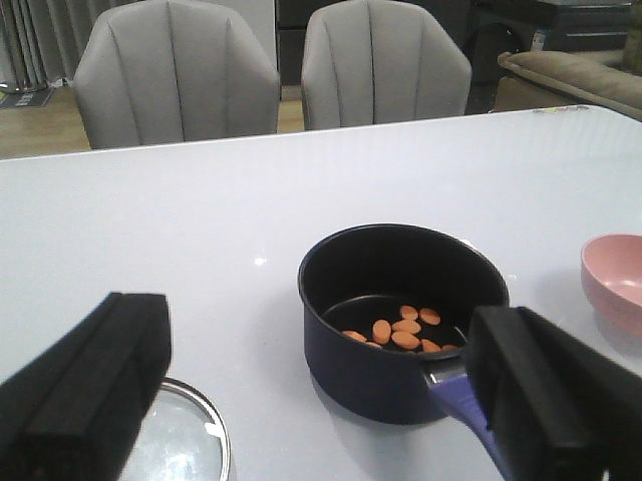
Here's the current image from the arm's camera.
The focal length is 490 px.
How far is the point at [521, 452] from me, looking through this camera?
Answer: 77 mm
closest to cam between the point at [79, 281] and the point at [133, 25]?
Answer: the point at [79, 281]
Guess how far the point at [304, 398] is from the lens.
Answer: 408 mm
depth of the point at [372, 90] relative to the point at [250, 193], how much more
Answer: 680 mm
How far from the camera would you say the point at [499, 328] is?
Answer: 92 mm
